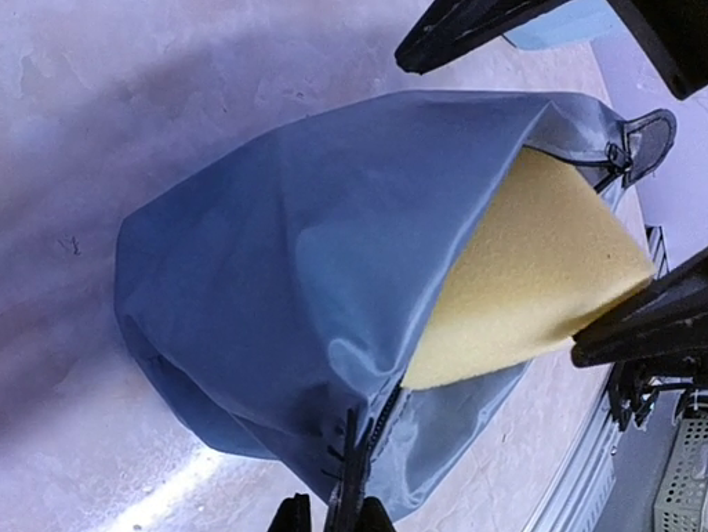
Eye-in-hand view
Please give distance of pixel x=387, y=523 from pixel x=177, y=231. Use centimeters.
Answer:
9.0 cm.
What's the distance from my viewpoint to pixel x=40, y=156 (centimeters)?
Answer:
12.5 cm.
What is the depth value of pixel x=152, y=336 (centimeters)?
Answer:
11.7 cm.
